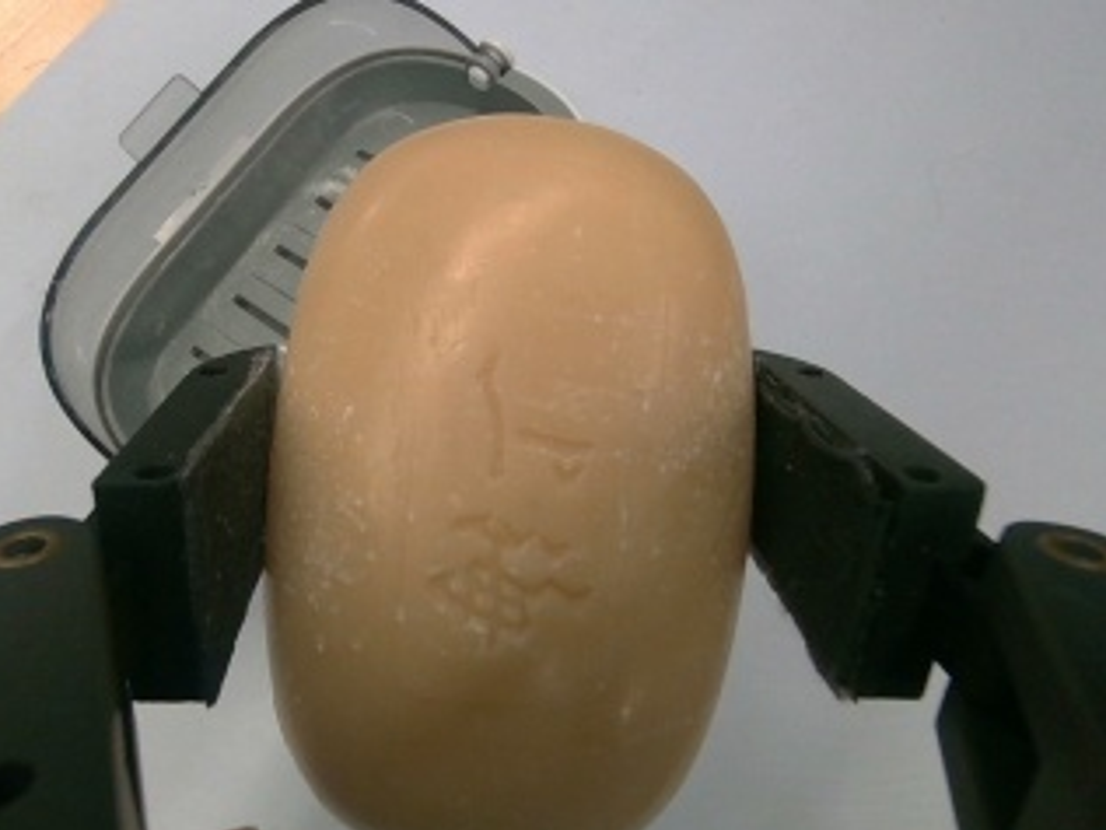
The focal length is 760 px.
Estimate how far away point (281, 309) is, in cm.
18.5
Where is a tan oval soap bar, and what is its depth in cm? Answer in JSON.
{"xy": [512, 460], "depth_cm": 7.7}
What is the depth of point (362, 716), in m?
0.079
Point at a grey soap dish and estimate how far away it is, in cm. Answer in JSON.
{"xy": [173, 288], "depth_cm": 18.5}
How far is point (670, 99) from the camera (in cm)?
22.3
